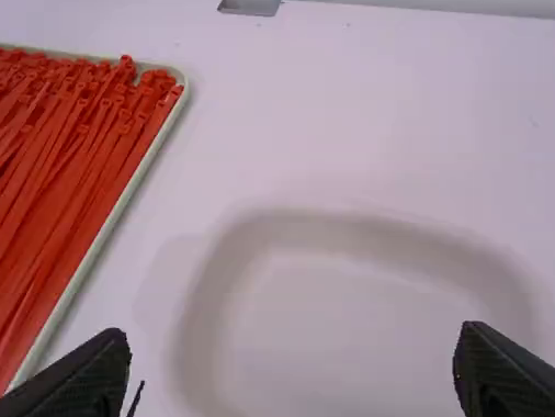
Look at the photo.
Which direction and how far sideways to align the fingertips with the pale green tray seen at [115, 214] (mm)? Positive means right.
-126

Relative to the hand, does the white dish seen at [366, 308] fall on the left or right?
right

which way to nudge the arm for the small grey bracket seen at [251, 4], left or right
left

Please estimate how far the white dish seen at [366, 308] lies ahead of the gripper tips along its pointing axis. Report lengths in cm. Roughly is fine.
13

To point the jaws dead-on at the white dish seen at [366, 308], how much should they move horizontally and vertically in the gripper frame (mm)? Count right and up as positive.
(44, -104)

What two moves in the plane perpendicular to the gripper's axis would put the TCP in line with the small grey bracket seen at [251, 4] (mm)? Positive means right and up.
(-45, 53)

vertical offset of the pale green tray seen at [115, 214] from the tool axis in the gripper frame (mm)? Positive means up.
-75

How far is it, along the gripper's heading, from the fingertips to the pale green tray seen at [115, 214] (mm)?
197

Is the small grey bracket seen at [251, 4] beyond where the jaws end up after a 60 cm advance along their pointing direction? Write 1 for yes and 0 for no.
0

